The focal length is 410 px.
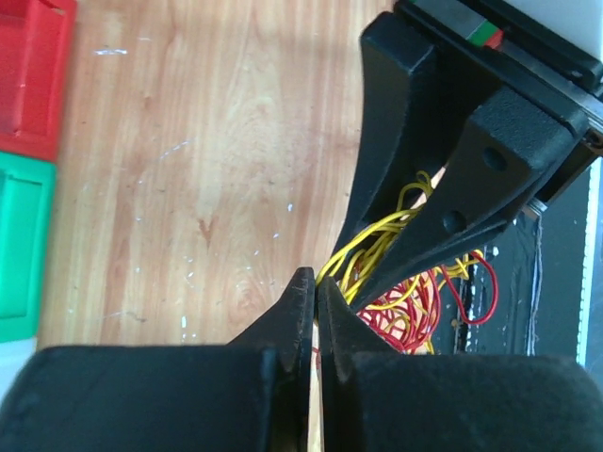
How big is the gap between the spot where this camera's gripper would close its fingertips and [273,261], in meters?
0.19

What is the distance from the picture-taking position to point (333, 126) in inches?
13.85

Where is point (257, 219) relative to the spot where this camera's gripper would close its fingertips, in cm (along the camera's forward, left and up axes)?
(19.0, 4.1, 2.5)

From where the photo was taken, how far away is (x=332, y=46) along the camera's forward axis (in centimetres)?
35.4

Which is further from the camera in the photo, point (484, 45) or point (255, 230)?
point (255, 230)

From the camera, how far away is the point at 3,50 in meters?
0.31

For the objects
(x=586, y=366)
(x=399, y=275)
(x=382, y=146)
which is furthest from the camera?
(x=586, y=366)

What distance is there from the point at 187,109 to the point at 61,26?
98mm

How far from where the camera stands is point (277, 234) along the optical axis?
13.42 inches

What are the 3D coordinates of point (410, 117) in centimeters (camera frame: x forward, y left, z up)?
(12.4, -3.3, 3.3)

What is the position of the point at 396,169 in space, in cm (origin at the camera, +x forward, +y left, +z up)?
(14.5, -3.4, 2.0)

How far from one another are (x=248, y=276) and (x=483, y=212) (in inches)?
9.56

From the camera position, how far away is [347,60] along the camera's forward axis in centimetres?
35.6

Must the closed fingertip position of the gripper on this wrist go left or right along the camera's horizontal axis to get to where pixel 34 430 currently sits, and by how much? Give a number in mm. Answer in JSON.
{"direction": "left", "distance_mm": 25}

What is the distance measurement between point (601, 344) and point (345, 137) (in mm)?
325

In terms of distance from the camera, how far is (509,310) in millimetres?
372

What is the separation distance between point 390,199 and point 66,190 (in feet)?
0.87

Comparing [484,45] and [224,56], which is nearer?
[484,45]

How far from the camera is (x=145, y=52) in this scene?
32.9cm

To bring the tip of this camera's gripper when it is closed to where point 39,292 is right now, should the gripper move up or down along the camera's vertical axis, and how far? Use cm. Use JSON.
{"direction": "down", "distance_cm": 2.6}

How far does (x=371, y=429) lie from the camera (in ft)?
0.10

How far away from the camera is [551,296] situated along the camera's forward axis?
377mm

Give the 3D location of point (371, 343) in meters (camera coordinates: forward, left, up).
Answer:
(0.084, -0.015, -0.024)

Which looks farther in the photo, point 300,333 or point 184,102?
point 184,102

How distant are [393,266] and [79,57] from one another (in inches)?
11.90

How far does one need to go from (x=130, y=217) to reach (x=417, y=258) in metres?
0.25

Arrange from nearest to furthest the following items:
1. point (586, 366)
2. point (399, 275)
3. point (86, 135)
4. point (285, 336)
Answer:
point (285, 336) < point (399, 275) < point (86, 135) < point (586, 366)
